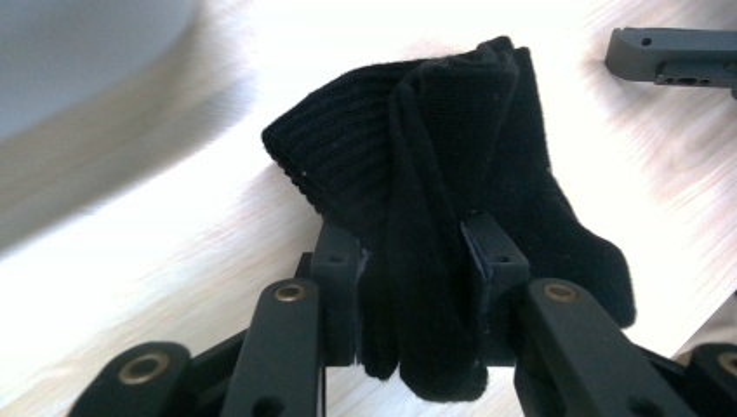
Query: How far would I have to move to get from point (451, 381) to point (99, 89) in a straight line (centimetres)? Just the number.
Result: 11.8
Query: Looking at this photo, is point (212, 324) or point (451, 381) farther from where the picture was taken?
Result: point (212, 324)
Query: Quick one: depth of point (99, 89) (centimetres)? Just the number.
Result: 10.5
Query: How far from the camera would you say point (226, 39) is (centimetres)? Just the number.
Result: 11.4
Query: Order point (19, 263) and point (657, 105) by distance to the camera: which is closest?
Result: point (19, 263)
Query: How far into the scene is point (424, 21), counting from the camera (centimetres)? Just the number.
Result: 13.3
